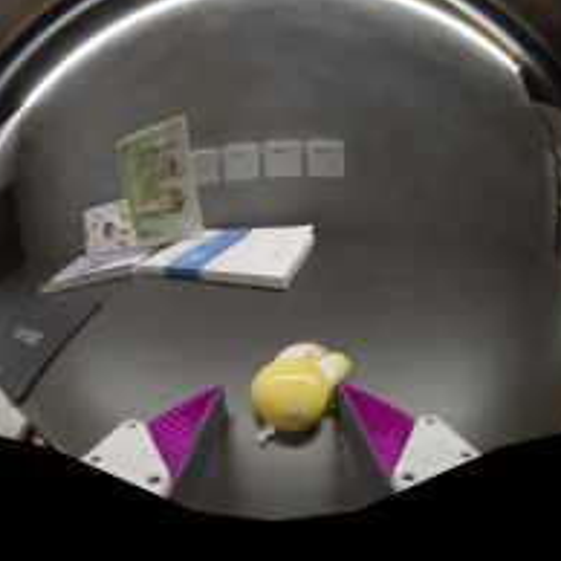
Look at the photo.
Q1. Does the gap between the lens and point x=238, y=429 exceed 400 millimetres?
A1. No.

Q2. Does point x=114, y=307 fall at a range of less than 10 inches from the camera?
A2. No.

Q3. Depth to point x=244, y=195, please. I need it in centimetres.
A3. Approximately 60.9 centimetres.

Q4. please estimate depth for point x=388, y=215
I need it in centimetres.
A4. Approximately 59.8 centimetres.

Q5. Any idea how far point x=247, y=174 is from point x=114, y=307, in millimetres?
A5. Approximately 432 millimetres.

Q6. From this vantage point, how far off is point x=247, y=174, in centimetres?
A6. Approximately 58.6 centimetres.

